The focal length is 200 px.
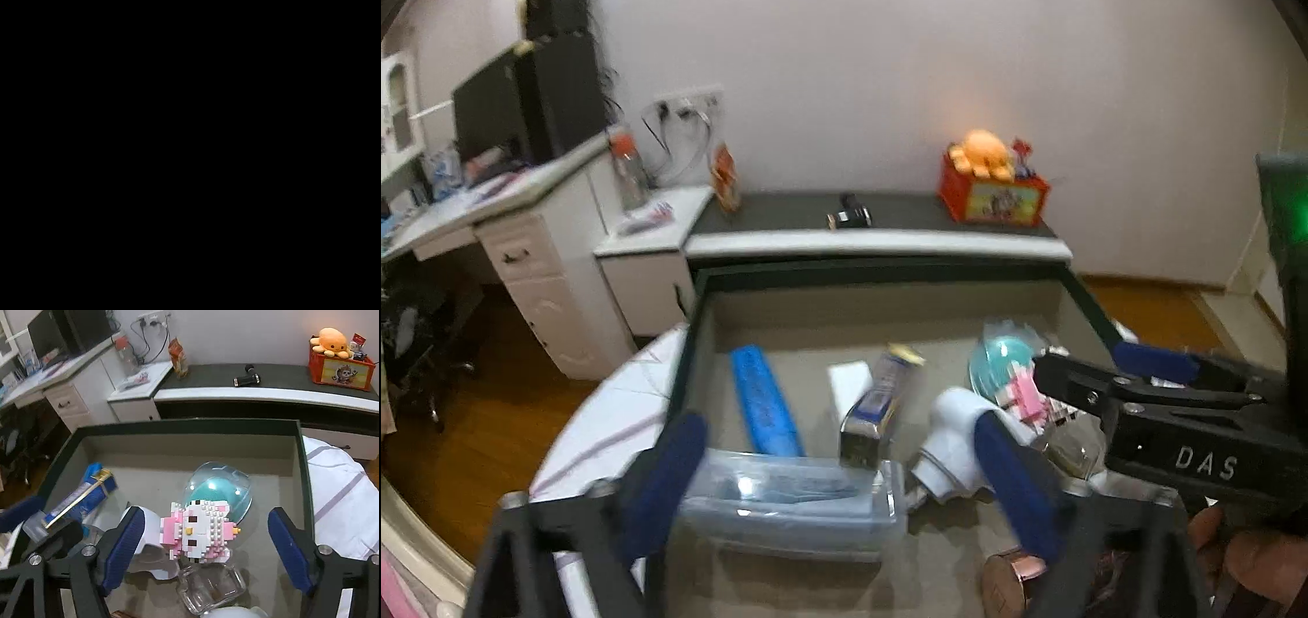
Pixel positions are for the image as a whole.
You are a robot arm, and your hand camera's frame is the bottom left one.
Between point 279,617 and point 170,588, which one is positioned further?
point 170,588

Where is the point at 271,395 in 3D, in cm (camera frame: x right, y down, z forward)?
(34.9, -29.7, 78.7)

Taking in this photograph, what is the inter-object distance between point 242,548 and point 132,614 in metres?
0.120

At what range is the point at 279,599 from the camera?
0.405 feet

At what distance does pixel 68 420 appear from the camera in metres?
1.051

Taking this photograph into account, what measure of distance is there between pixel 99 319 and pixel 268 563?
134.6cm

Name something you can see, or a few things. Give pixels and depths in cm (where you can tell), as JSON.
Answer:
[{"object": "dark-rimmed grey tray", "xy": [176, 425], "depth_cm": 21.2}, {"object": "glass jar", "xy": [212, 588]}, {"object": "clear dome", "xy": [220, 489]}, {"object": "low cabinet", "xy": [271, 394], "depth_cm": 79.1}]

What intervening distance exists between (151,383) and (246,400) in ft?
1.701

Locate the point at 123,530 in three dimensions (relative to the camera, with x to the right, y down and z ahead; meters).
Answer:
(-0.032, 0.031, 0.089)

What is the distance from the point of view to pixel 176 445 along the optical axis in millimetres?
231

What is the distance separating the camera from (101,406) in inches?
40.68

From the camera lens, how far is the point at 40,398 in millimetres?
951

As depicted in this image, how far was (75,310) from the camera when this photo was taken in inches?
28.32

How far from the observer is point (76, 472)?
0.837 feet

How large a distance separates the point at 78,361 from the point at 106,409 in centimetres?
34.3

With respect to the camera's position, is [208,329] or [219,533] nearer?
[219,533]

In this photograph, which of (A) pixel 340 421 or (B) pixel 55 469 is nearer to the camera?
(B) pixel 55 469

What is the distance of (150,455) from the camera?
0.255 metres
